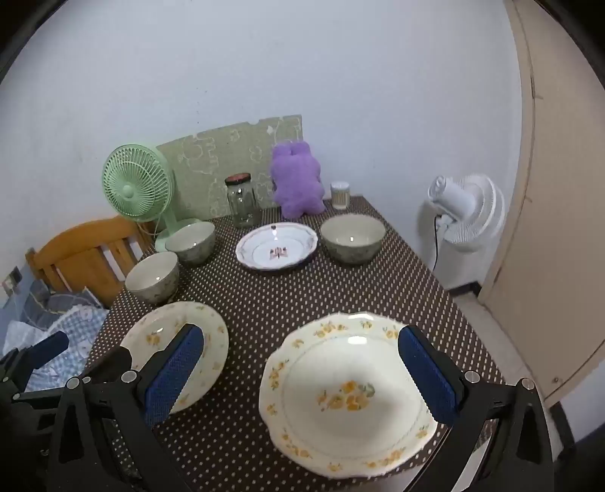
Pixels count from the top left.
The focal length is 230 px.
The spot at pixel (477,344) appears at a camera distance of 0.263 m.
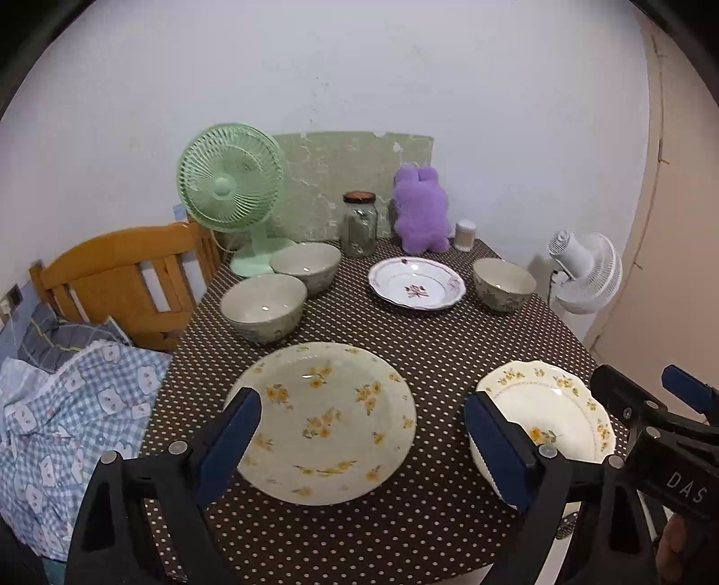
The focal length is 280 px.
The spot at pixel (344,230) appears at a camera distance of 0.588 m.
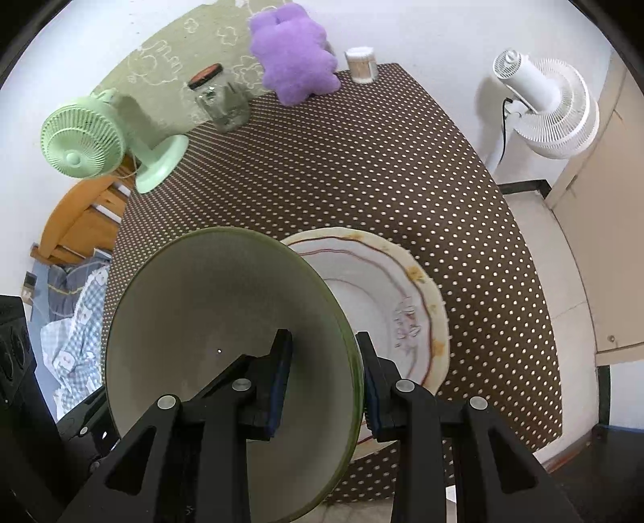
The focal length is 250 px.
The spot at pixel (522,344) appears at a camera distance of 0.180 m.
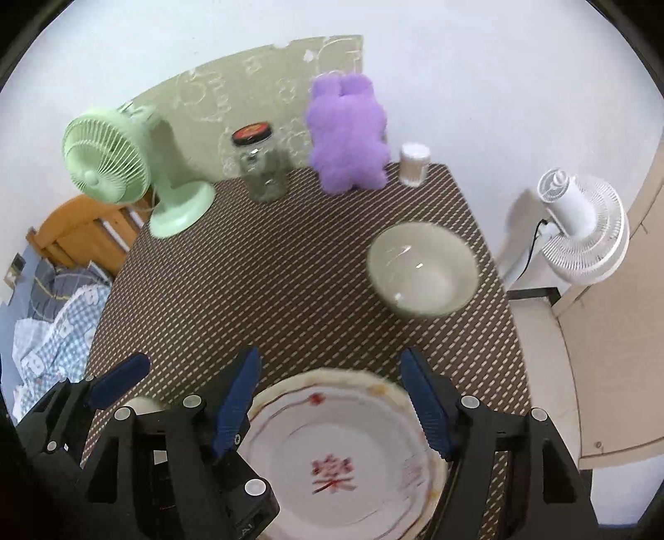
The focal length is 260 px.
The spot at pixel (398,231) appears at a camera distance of 0.291 m.
